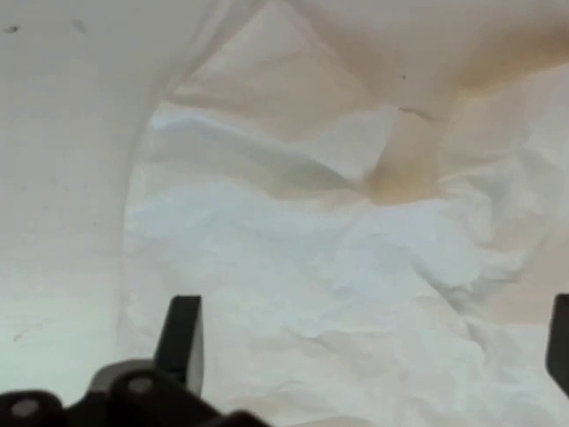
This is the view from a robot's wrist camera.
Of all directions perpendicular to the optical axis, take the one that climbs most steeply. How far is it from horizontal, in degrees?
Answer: about 16 degrees
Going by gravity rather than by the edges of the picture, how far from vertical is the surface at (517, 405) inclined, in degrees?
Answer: about 86 degrees
